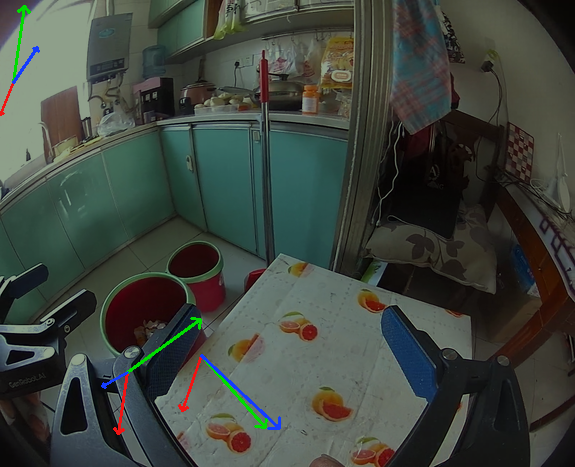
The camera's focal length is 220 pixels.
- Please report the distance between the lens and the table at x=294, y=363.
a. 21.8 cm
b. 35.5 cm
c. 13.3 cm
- b
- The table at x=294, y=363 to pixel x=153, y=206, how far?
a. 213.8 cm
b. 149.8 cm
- b
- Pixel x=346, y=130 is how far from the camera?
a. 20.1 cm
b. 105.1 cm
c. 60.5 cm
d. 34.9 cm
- c
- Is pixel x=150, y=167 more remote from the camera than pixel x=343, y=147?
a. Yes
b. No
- a
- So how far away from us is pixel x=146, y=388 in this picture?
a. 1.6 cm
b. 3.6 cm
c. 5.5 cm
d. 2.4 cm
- c
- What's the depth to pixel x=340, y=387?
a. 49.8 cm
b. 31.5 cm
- b
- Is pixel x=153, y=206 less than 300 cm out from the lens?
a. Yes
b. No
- a
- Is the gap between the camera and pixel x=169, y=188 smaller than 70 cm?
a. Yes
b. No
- b
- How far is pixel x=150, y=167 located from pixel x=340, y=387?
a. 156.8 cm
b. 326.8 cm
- a
